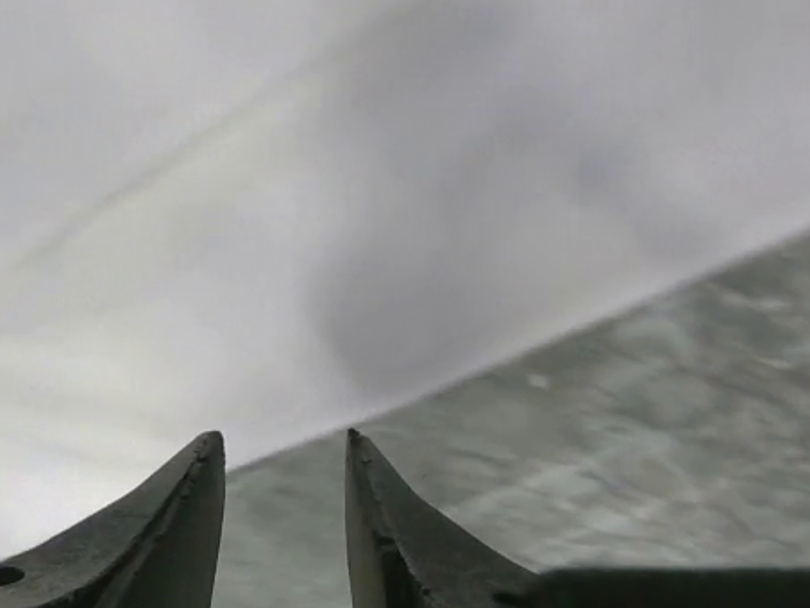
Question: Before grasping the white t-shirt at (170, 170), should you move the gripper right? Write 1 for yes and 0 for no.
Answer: 0

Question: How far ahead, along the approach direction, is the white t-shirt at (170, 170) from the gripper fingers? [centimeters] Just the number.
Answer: 7.4

